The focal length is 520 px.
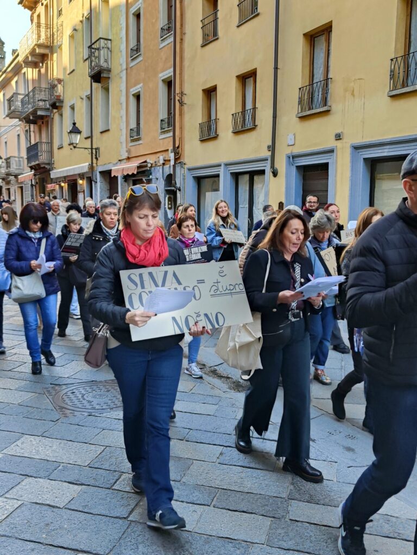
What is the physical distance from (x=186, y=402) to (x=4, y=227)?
4.07 m

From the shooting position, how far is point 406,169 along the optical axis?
2270 millimetres

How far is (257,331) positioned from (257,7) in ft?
43.6

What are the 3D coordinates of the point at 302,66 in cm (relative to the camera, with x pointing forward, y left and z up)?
(1273, -231, 518)

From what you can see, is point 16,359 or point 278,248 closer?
point 278,248

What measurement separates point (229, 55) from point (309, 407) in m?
14.2

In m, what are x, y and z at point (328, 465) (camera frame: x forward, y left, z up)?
(3.76, -0.87, -1.37)

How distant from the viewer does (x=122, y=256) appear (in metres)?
2.96

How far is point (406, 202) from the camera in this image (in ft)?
7.77

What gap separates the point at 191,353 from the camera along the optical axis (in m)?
5.86

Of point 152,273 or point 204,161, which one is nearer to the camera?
point 152,273

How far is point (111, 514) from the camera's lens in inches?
119

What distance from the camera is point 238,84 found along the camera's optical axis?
608 inches

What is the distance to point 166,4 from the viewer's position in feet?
63.7

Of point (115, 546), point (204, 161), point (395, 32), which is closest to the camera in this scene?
point (115, 546)

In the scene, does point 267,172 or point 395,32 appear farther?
point 267,172

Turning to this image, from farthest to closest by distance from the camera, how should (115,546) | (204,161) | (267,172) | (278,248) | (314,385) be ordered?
(204,161), (267,172), (314,385), (278,248), (115,546)

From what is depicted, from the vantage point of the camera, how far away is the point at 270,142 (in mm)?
14008

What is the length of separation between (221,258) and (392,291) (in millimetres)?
5530

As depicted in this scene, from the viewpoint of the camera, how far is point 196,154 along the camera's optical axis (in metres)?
17.8

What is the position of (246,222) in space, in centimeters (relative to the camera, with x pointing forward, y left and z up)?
(1616, -119, 172)

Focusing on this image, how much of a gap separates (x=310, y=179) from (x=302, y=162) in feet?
1.69

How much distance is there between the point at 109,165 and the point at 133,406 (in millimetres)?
22595
